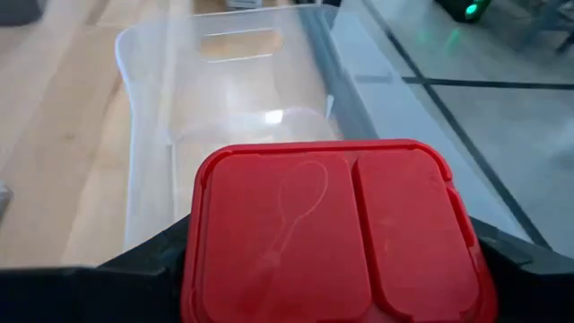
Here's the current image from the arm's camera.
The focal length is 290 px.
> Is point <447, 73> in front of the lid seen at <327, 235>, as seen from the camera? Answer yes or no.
no
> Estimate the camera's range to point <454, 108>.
Close to 1.769 meters.
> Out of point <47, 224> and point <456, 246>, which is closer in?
point <456, 246>
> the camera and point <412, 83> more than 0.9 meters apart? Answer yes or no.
yes
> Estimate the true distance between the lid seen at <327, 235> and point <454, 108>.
Around 2.003 meters, point to point.
